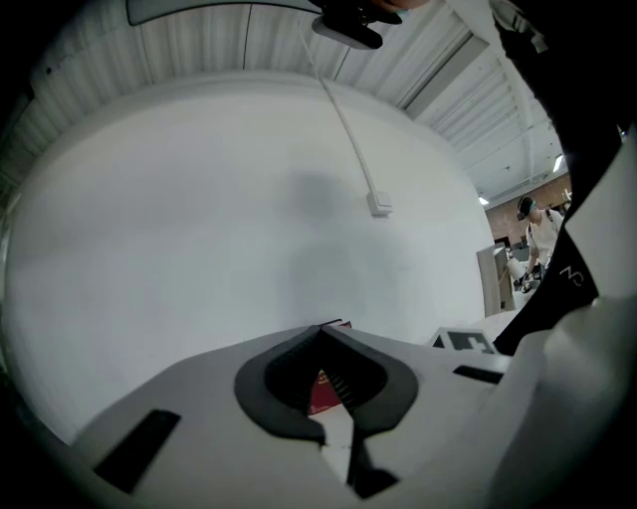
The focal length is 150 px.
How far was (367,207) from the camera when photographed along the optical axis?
1.814ft

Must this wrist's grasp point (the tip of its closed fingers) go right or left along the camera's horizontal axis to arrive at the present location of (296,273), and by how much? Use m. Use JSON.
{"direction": "left", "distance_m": 0.074}

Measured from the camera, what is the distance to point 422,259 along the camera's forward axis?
1.932 ft

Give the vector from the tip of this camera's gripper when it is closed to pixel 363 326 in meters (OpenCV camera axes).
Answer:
(0.121, 0.167, 0.306)

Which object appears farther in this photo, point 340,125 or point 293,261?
point 340,125

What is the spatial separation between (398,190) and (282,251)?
0.63 m

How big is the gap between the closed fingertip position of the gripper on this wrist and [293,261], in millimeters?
305

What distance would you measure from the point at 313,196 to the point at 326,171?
0.15 meters

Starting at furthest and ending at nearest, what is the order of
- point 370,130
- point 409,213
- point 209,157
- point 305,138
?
point 370,130
point 409,213
point 305,138
point 209,157

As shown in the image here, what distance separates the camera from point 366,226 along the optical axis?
0.53m

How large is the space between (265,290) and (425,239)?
2.359ft

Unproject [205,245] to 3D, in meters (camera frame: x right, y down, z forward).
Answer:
(-0.298, -0.022, 0.333)

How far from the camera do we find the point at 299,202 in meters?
0.46

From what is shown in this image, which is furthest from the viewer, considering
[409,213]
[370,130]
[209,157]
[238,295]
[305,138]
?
[370,130]

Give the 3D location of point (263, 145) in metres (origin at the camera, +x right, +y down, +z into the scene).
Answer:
(-0.216, -0.408, 0.474)

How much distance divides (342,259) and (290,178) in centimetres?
32.4

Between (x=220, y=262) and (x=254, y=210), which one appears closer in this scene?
(x=220, y=262)

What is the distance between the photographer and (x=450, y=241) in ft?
2.41

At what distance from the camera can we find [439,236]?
69.5cm

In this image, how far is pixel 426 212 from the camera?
27.70 inches

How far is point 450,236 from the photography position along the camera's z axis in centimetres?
74.8

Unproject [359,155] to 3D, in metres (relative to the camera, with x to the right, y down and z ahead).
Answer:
(0.186, -0.468, 0.630)

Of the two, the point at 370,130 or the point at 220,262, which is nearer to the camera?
the point at 220,262

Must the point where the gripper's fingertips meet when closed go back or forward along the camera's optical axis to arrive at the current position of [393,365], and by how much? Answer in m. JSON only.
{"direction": "back", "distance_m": 0.059}

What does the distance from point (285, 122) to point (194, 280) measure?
0.73 m

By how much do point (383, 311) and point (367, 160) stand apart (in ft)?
2.21

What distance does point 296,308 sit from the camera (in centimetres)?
37.0
